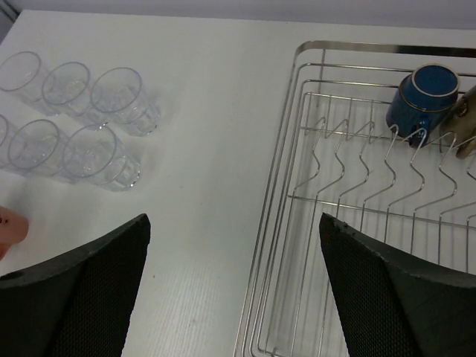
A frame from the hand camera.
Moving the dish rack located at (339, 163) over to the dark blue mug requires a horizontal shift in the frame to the right.
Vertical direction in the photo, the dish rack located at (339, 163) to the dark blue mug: up.
